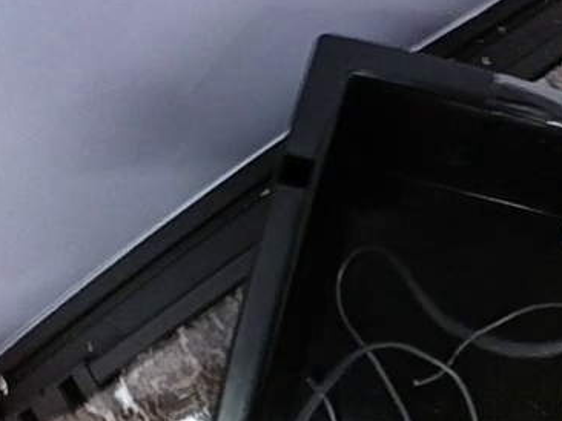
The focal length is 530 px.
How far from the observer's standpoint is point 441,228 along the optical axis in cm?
18.2

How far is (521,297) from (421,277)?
0.124 feet

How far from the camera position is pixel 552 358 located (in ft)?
0.55

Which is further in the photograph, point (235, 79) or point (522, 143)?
point (235, 79)

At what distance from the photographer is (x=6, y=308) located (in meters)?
0.21

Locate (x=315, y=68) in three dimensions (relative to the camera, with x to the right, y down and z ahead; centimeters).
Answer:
(0.8, -3.3, 11.9)

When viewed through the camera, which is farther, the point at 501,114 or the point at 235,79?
the point at 235,79

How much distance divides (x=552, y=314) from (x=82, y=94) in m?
0.17

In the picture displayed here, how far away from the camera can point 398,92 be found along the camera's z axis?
118mm

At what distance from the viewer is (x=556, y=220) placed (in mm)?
175

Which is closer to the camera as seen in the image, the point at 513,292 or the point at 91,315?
the point at 513,292

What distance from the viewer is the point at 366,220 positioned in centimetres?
18.6

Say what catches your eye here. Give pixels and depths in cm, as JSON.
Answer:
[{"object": "black rail", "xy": [132, 311], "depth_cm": 22.9}]

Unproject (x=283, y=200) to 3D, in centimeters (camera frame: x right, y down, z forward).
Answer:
(0.1, -0.2, 11.5)

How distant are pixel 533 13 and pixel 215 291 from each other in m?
0.20

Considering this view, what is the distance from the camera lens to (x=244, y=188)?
9.34 inches

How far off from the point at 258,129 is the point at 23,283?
4.70 inches

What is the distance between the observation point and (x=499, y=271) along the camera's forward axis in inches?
6.95
